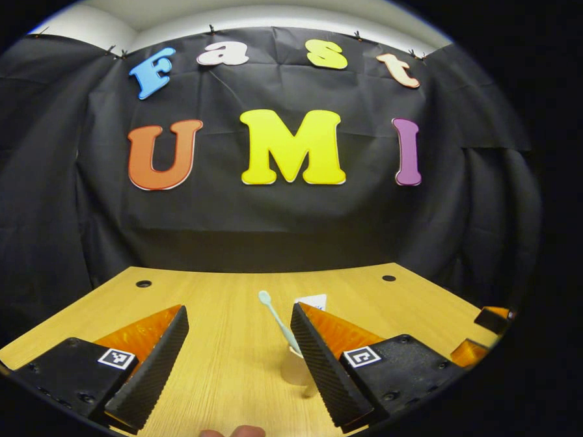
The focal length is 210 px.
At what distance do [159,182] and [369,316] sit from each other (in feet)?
2.58

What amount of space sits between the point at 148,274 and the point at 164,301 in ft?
0.69

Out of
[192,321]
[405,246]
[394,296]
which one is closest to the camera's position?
[192,321]

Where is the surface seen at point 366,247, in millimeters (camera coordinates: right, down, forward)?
(288, 120, 753)

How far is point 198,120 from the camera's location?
23.37 inches

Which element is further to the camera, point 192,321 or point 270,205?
point 270,205

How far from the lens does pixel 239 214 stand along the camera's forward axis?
0.66m

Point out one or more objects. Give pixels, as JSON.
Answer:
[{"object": "toothbrush", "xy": [274, 315]}, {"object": "cup", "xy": [295, 369]}]

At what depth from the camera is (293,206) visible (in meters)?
0.68

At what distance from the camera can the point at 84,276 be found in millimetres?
467

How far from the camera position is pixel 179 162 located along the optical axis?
606 mm

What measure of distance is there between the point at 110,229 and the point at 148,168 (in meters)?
0.31

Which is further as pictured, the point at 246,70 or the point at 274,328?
the point at 246,70

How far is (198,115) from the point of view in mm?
601

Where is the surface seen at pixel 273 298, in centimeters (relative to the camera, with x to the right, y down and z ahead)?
(-3.9, 23.8, 51.2)

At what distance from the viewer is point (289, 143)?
649 millimetres

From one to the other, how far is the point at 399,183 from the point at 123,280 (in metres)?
1.03

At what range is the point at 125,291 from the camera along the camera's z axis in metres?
0.41
